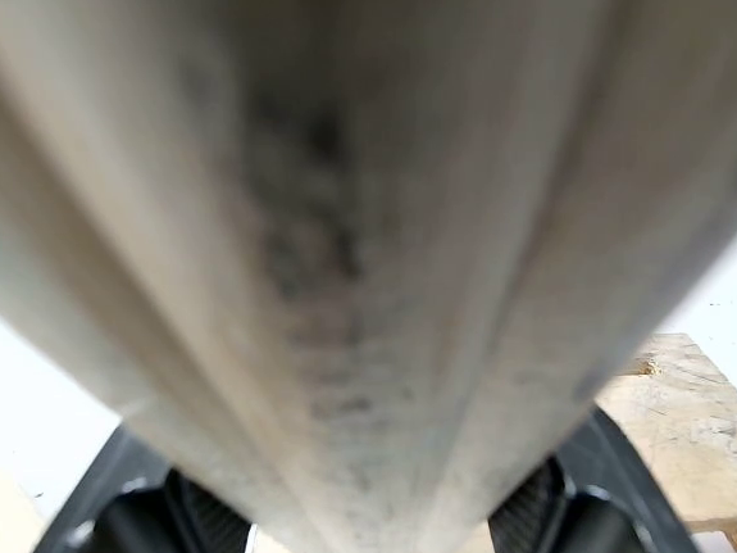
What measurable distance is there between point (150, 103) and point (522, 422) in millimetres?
54

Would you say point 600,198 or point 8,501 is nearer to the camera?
point 600,198

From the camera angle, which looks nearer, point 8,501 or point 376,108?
point 376,108

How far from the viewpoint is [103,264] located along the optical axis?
0.128ft

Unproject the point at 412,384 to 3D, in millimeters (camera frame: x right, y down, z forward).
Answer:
(5, 13, 45)

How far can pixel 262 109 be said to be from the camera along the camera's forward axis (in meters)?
0.03

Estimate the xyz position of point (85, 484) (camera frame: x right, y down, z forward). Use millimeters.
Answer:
(-38, 28, 53)

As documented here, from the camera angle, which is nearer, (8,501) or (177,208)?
(177,208)

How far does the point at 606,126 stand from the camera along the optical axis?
3.1 cm

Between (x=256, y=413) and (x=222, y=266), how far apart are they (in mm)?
22

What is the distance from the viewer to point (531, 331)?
0.04m

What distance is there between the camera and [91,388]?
49 mm

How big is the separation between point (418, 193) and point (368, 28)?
12mm

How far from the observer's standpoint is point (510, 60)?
30 mm

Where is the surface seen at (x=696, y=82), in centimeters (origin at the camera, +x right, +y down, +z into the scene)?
(2.6, -1.5, 3.0)

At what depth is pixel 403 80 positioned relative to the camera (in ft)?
0.10

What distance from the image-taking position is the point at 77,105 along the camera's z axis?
32 mm

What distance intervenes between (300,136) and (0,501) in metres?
0.25

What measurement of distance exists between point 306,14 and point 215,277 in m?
0.02

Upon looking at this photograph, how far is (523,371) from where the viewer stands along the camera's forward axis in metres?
0.04
